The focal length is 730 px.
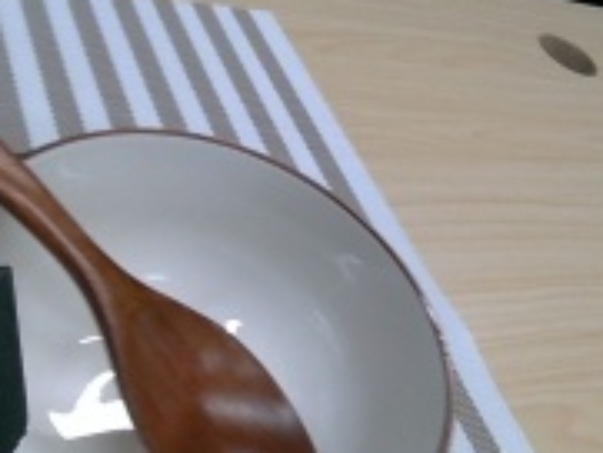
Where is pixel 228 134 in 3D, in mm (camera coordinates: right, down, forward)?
(-33, -41, 325)

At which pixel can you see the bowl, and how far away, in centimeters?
(244, 334), 20.3 centimeters

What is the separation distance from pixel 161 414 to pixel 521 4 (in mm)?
512

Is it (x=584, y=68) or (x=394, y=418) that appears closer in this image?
(x=394, y=418)

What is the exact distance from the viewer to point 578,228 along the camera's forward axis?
0.384 meters

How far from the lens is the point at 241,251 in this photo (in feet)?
0.665

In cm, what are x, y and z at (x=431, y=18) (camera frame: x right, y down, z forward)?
(8.7, -14.0, 49.4)

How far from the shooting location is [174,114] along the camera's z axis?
0.321 m

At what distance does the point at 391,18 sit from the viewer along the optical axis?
471 mm

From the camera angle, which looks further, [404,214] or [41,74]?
[404,214]

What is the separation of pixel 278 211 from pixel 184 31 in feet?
0.659

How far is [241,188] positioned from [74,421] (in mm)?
75

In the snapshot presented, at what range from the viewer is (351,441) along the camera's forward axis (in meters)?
0.186

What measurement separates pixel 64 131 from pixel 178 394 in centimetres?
15.7

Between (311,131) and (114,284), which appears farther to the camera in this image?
(311,131)

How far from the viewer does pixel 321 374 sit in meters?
0.199

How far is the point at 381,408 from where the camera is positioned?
18.3 cm

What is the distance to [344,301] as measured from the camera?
0.198 m
